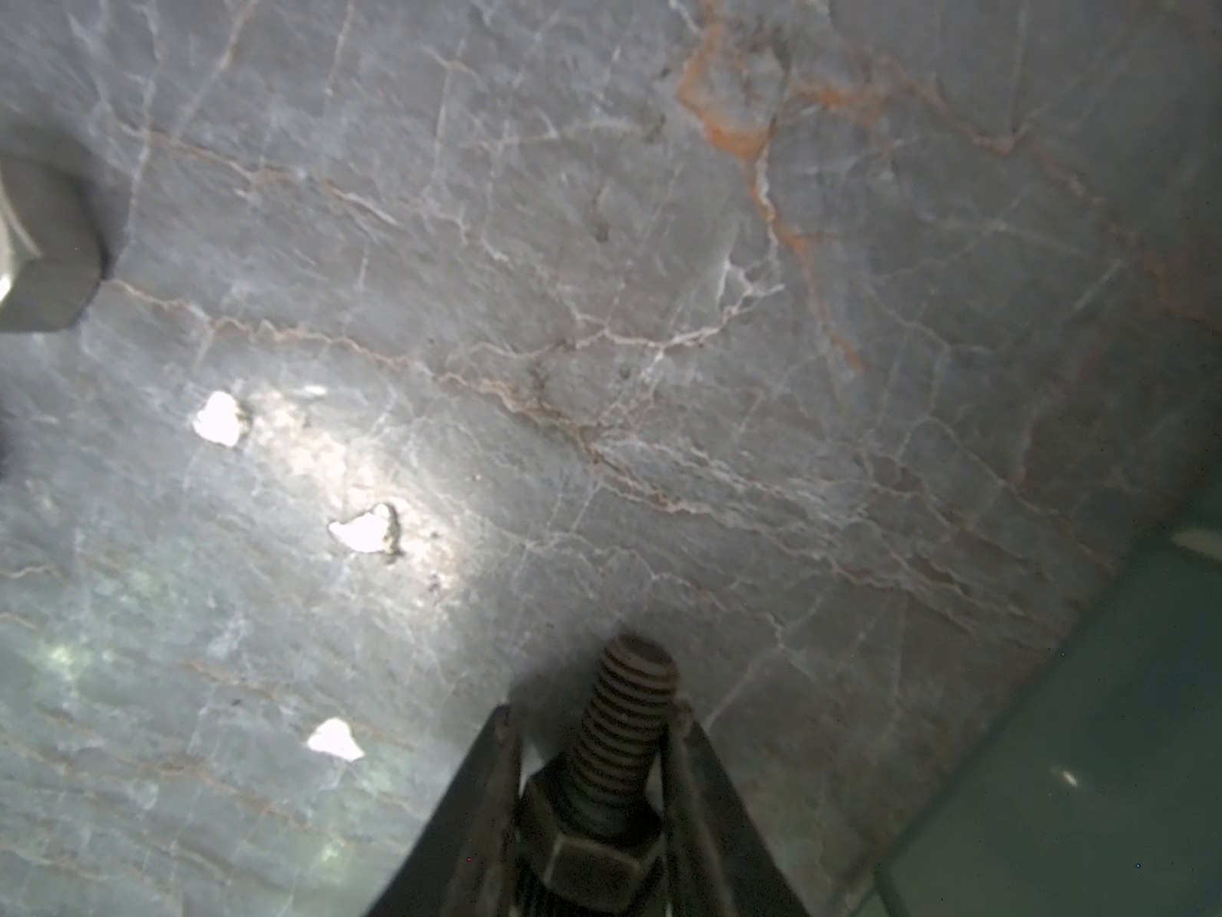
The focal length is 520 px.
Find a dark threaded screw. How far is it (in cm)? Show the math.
Position in the image: (623, 731)
Edge pixels: (579, 721), (658, 750)
Apparent size = √((658 - 579)² + (750 - 721)²) = 84 px
Physical size ≈ 1.4 cm
Depth = focal length × physical size / apparent size = 520 × 1.4 / 84 = 8.7 cm
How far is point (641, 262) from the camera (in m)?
0.080
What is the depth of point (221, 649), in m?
0.095
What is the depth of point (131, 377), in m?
0.086
